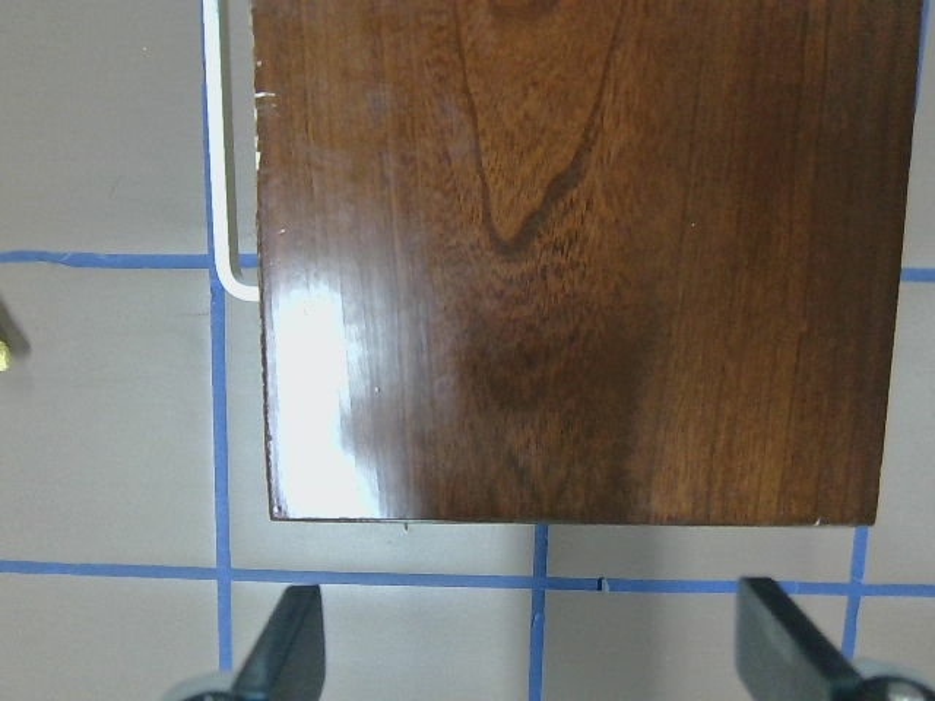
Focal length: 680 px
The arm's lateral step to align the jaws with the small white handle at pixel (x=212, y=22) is 0.135 metres left.
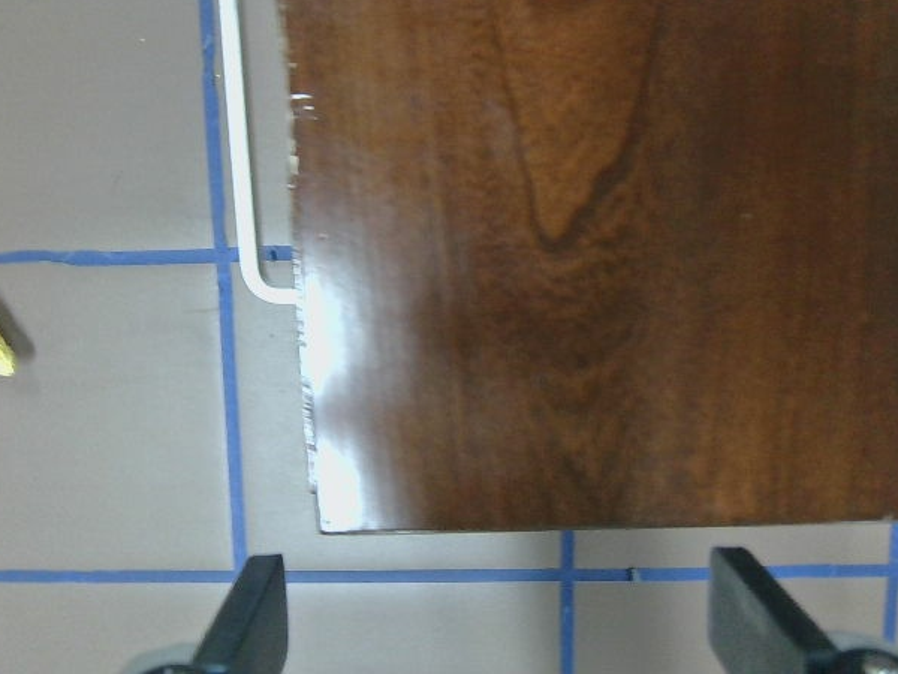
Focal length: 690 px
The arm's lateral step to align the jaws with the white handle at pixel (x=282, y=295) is 0.088 metres left.
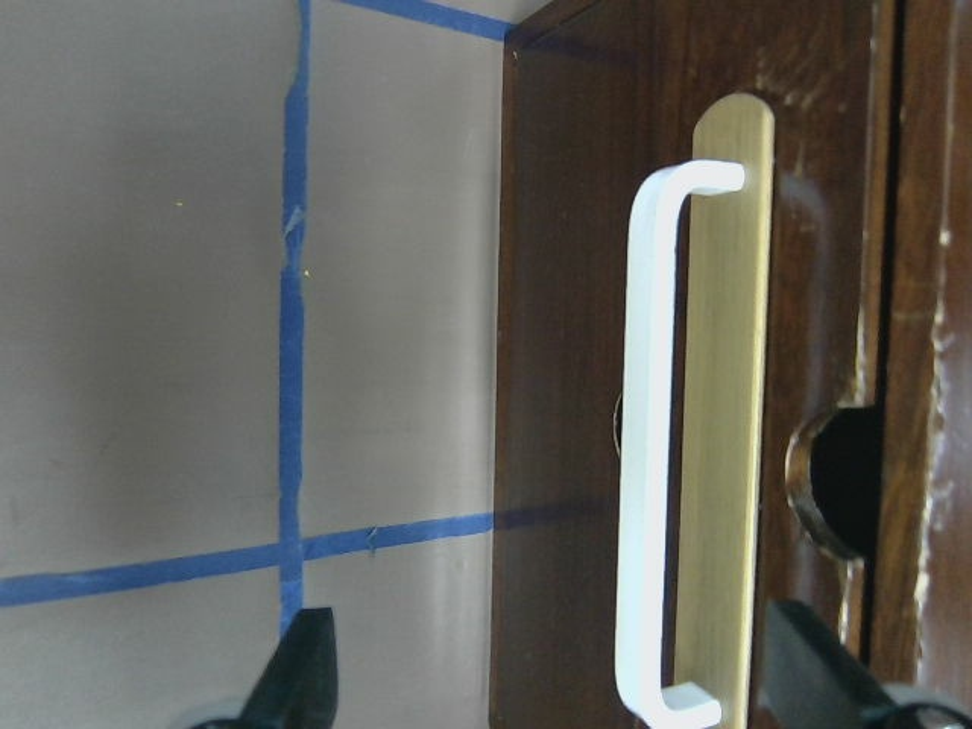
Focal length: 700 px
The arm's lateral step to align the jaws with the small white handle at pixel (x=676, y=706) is 0.043 metres right.
